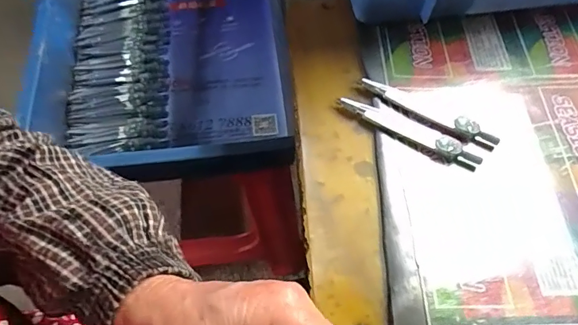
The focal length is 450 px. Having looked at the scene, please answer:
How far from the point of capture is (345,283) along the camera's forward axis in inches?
11.03

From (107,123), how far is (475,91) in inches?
15.12

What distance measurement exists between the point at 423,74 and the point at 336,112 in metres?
0.081

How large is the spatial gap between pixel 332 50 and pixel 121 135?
10.02 inches

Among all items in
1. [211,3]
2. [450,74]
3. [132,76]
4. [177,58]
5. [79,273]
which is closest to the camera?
[79,273]

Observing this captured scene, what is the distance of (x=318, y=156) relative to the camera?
327 mm

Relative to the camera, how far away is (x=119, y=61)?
543 millimetres

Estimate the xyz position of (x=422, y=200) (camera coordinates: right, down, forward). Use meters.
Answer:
(0.091, 0.026, 0.309)

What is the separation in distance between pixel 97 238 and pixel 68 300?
0.032 metres

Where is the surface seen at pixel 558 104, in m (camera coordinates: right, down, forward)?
(0.207, -0.045, 0.350)

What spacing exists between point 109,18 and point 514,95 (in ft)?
1.580

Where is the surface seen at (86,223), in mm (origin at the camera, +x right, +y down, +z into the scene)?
(-109, 33, 245)

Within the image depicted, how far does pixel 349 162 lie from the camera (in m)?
0.325

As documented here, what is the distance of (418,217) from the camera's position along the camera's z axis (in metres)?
0.302

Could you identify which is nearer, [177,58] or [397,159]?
[397,159]

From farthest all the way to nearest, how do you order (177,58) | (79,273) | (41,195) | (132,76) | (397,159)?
(177,58) → (132,76) → (397,159) → (41,195) → (79,273)

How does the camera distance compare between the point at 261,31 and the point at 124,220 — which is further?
the point at 261,31

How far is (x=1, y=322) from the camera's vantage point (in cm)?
25.0

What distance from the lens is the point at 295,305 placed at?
7.91 inches

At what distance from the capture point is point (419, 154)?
13.01 inches

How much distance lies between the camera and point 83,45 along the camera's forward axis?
57.8 cm

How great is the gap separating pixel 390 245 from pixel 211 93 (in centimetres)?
35.7

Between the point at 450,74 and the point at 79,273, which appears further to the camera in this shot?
the point at 450,74
